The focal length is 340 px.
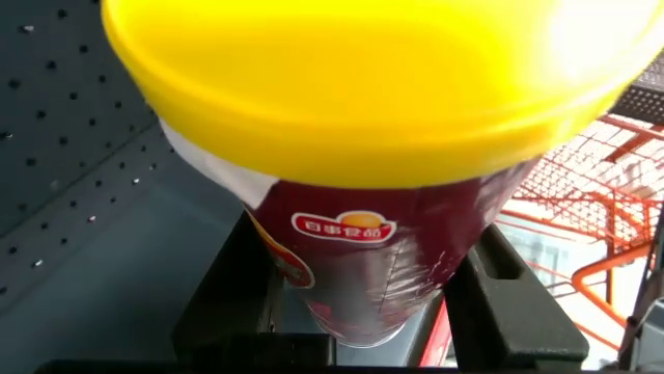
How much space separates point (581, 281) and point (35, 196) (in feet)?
3.66

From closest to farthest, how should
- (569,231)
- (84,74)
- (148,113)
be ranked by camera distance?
(84,74) → (148,113) → (569,231)

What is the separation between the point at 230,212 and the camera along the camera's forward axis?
0.32 m

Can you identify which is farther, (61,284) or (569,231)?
(569,231)

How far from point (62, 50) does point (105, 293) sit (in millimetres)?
182

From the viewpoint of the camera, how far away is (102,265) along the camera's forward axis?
28.6cm

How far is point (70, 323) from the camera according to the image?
10.04 inches

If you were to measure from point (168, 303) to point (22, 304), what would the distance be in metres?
0.11

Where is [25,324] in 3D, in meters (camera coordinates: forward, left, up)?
(0.255, 0.231, -0.101)

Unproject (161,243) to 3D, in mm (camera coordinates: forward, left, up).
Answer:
(300, 150, -46)

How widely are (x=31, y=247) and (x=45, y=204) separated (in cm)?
3.6

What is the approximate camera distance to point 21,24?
0.20 m

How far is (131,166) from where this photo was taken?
0.31 metres

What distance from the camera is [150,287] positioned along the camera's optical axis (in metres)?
0.27

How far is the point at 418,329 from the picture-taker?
26.2 centimetres

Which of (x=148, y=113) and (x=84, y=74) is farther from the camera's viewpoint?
(x=148, y=113)

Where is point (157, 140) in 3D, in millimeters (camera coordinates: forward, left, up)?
(325, 166, 48)

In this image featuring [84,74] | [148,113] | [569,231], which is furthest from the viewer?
[569,231]

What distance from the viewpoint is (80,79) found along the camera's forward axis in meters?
0.24

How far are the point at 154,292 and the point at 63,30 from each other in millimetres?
197

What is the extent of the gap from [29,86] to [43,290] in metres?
0.16

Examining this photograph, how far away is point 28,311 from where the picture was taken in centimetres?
26.1

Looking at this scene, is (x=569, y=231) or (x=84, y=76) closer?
(x=84, y=76)
